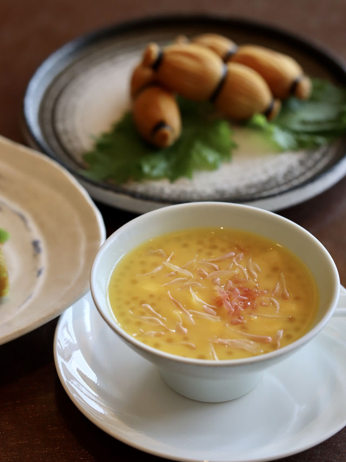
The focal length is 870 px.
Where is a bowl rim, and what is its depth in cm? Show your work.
Pixel: (202, 361)
Endpoints: (92, 285), (338, 296)
Size in the image = √((338 − 92)² + (296 − 285)²) = 246 px
True size ≈ 10.3 cm
Distance from the camera = focal length × true size / size in the image = 870 × 10.3 / 246 = 36.4 cm
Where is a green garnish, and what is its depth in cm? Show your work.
Pixel: (167, 161)
Endpoints: (82, 171), (231, 134)
Size in the image = √((231 − 82)² + (171 − 134)²) = 154 px
True size ≈ 10.3 cm
Distance from the camera = focal length × true size / size in the image = 870 × 10.3 / 154 = 58.2 cm
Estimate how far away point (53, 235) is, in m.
0.51
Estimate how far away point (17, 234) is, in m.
0.51
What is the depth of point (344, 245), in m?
0.52
